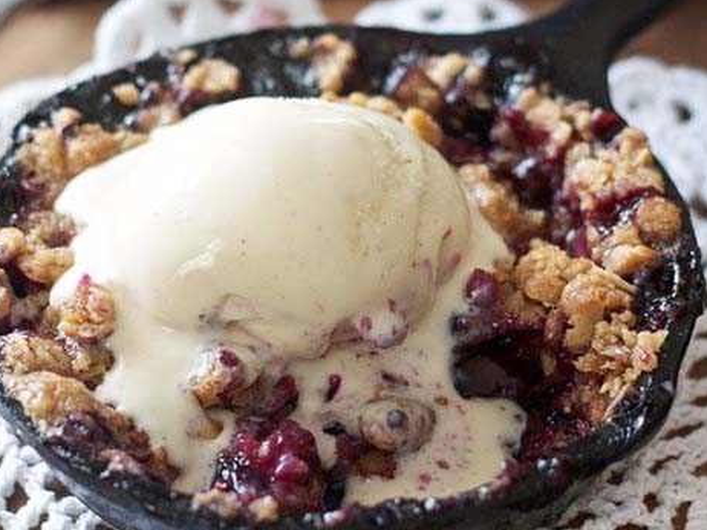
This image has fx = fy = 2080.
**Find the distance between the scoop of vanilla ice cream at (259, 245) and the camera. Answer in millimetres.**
328

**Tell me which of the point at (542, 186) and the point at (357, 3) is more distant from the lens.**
point at (357, 3)

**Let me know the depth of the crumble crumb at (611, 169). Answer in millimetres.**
351

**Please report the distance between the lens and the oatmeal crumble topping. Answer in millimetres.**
336

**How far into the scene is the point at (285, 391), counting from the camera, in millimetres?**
327

